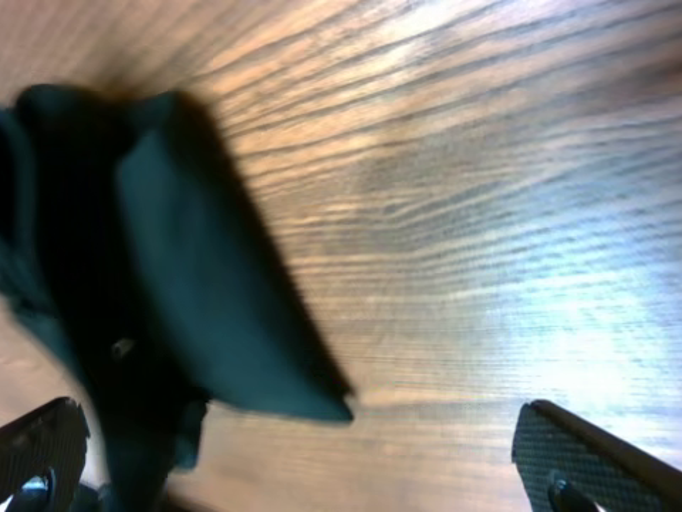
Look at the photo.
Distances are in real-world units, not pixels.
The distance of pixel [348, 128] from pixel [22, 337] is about 494 millimeters.
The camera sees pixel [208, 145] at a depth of 196 millimeters.
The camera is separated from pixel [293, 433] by 293 millimeters.
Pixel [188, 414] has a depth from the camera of 257 millimeters.
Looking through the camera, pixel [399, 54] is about 140 millimeters away.
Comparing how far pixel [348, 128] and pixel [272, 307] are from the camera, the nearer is pixel [348, 128].
